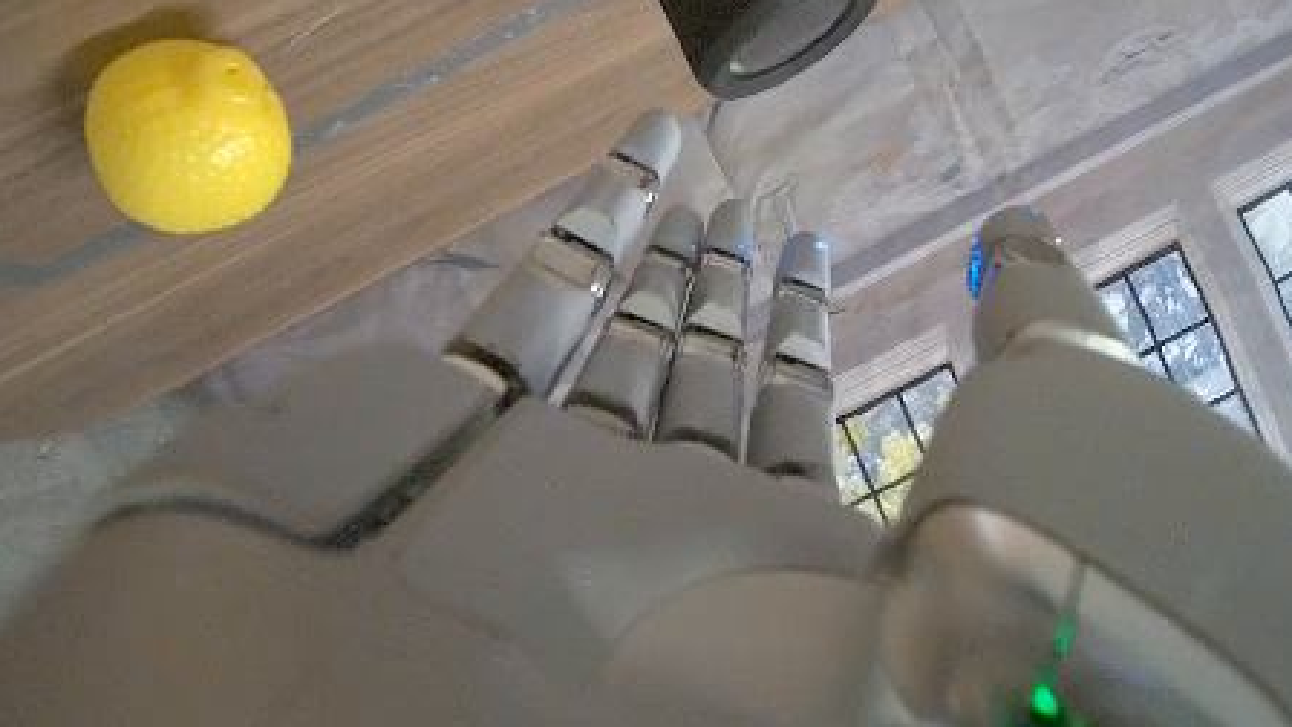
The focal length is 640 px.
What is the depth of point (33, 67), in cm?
21.1
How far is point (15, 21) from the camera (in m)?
0.195
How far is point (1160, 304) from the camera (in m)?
0.571
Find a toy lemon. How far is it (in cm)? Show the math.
Position in the image: (188, 134)
Edge pixels: (186, 36), (186, 232)
Span in pixels = 232 − 36 = 196 px
Actual span ≈ 6.5 cm
Depth = focal length × actual span ÷ span in pixels = 640 × 6.5 ÷ 196 = 21.2 cm
